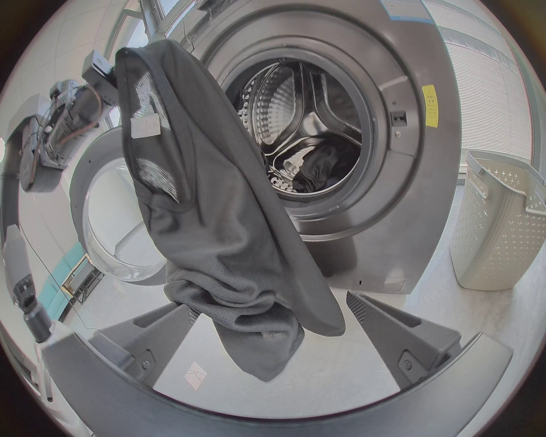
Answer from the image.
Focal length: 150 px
- does the camera sit more than 47 cm from the point at (396, 258)
Write 1 for yes and 0 for no.
- 0
- how far apart the point at (395, 181) and the point at (311, 202)
(Unit: centimeters) No need to be exact.
- 18 cm or so.
- From this vantage point, how far off is the point at (311, 202) (centimeters)? No need to be exact.
- 33 cm from the camera.
- Compute the norm of the vector from the point at (398, 297) to the point at (396, 258). (Unit: centimeters) No need to be exact.
- roughly 20 cm
